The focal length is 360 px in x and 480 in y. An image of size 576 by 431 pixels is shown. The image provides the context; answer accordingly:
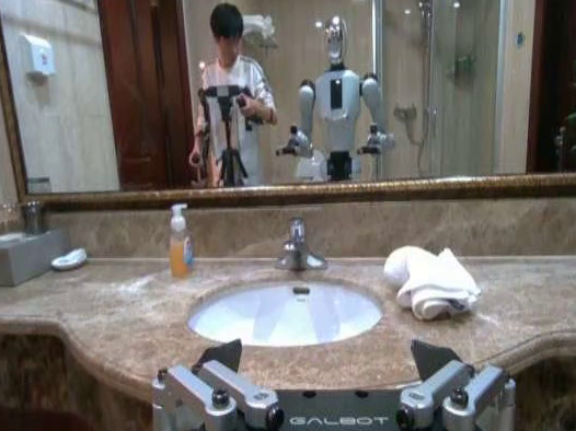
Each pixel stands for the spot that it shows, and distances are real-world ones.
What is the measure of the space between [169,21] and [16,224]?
150.5 cm

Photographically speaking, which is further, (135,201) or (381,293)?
(135,201)

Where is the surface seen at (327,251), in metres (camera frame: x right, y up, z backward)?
(0.117, -0.078, -1.025)

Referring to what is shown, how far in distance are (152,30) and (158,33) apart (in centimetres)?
3.6

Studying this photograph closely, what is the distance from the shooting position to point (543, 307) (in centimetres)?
64.1

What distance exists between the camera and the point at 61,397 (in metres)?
0.907

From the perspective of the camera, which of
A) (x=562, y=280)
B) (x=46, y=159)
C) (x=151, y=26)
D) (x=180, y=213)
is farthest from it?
(x=151, y=26)

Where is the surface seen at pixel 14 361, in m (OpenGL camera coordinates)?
(-0.688, -0.278, -0.922)

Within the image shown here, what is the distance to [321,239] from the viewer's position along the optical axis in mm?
1026

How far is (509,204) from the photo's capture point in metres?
0.883

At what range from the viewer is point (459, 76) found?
9.233ft

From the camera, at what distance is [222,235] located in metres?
1.103

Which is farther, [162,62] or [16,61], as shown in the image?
[162,62]

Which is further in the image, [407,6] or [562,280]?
[407,6]

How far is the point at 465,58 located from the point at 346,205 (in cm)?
236.3

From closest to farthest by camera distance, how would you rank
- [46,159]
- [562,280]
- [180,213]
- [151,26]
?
[562,280], [180,213], [46,159], [151,26]

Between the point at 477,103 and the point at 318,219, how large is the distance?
2368 millimetres

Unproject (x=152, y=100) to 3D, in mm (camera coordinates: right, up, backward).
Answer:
(-895, 573, -2438)

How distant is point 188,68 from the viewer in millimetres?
2442

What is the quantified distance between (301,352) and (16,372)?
79.4 centimetres

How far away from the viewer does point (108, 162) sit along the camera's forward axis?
175.4cm

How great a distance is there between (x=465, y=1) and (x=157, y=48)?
7.557 feet

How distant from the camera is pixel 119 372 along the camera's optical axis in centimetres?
62.3
